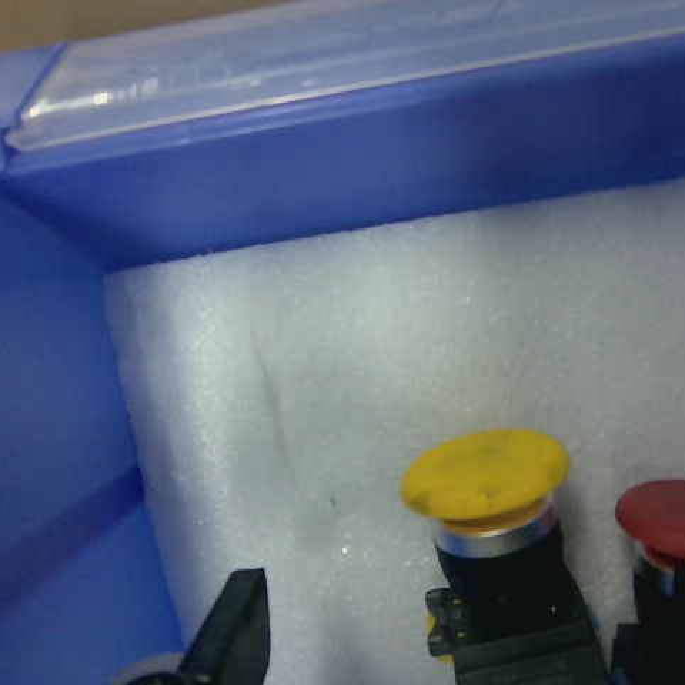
In standard image coordinates, is the x value of the foam less than half the image width?

no

If the foam is towed to the right on screen, is it being pulled toward the yellow button @ <487, 474>?

no

